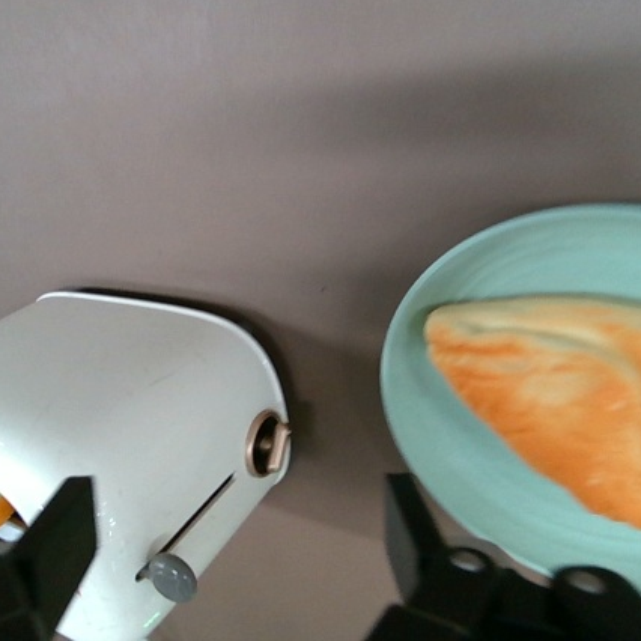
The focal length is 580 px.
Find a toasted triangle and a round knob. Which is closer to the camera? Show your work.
Toasted triangle: at (583, 399), depth: about 23.1 cm
Round knob: at (270, 444), depth: about 33.9 cm
Comparison: 23.1 < 33.9
Closer: toasted triangle
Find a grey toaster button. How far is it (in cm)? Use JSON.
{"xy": [167, 577], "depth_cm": 25.4}
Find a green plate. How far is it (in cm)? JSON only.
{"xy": [419, 348], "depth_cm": 30.3}
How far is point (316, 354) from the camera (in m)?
0.352
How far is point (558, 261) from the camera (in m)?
0.256
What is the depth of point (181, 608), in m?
0.554
